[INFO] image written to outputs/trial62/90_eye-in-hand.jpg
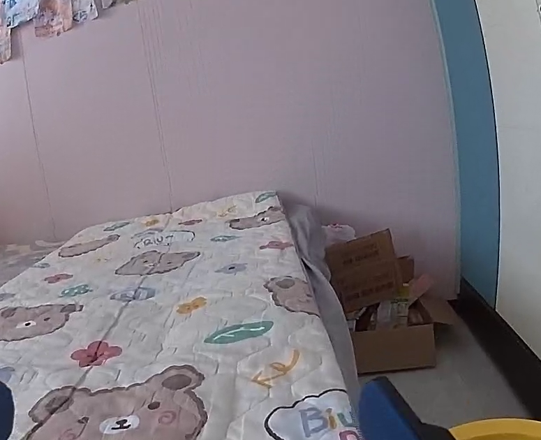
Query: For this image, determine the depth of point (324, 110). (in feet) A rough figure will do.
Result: 5ft
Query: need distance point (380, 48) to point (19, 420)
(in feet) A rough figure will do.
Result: 6ft
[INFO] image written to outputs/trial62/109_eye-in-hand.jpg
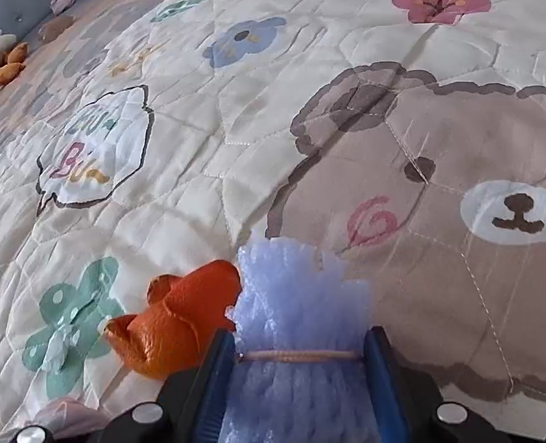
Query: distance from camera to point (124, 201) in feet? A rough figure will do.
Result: 1ft
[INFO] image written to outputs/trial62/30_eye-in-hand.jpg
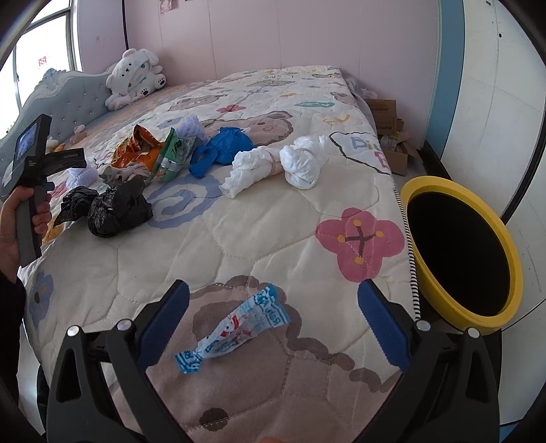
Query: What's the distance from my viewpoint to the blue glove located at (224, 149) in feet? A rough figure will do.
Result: 1ft
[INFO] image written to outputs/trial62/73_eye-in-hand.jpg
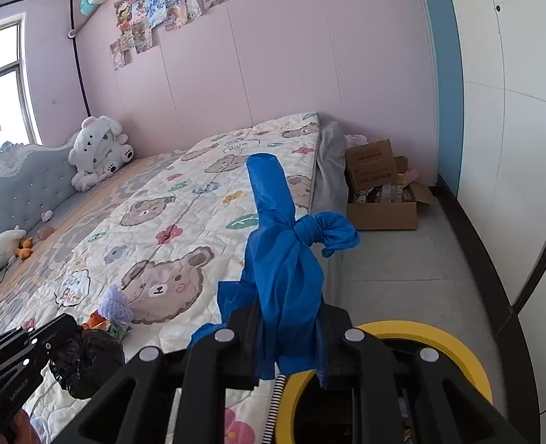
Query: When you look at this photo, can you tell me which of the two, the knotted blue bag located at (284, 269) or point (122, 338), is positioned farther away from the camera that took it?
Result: Point (122, 338)
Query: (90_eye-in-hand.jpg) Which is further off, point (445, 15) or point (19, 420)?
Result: Point (445, 15)
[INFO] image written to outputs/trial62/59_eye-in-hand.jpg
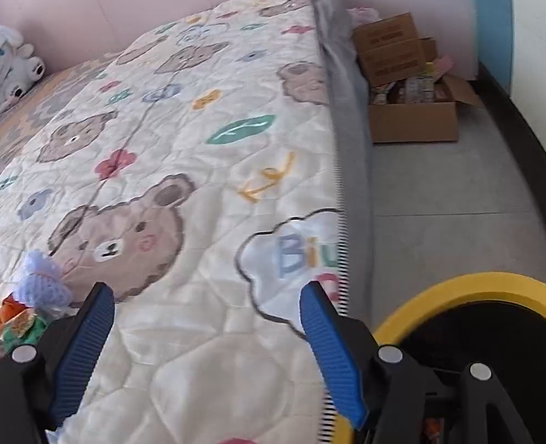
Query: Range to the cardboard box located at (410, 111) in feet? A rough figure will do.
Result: 4ft
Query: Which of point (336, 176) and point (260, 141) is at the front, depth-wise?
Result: Point (336, 176)
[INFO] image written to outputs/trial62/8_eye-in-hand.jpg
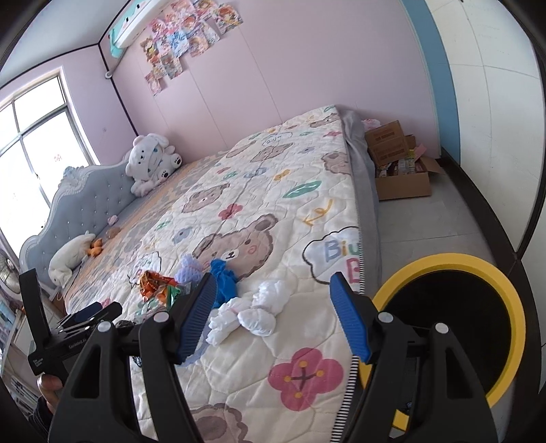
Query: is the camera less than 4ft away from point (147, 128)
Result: No
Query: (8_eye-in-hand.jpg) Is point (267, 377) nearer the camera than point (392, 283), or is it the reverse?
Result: Point (267, 377)
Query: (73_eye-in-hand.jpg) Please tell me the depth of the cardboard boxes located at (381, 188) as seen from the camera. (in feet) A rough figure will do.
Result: 4ft
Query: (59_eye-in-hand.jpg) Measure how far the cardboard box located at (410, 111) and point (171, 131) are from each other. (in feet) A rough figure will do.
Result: 3ft
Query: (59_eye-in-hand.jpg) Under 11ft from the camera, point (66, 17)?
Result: Yes
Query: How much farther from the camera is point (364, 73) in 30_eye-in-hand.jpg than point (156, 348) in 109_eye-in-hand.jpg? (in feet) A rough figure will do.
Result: 3ft
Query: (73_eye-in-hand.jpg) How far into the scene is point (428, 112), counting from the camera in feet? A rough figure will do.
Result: 4ft
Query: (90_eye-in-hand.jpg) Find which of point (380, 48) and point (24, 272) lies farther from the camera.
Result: Point (380, 48)
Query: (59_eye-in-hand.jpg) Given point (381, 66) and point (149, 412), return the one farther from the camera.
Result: Point (381, 66)
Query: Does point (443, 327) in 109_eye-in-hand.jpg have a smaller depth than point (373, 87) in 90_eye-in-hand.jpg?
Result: Yes
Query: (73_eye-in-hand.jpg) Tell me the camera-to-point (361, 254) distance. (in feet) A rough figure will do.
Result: 4ft
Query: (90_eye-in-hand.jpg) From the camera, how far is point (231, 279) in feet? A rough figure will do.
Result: 3ft
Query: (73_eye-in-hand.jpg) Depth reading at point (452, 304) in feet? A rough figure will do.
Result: 3ft
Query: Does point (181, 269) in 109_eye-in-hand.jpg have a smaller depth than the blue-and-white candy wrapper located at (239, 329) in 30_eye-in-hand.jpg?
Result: No
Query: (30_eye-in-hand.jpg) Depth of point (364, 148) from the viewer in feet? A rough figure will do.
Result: 1ft
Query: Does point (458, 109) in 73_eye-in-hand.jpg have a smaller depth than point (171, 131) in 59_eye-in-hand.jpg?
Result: No
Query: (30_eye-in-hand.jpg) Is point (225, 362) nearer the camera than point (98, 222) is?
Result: Yes
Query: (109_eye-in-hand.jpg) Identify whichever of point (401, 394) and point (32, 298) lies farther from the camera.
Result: Point (32, 298)
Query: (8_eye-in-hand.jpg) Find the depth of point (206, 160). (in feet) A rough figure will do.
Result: 6ft
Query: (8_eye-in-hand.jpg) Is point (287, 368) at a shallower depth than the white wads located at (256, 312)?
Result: Yes
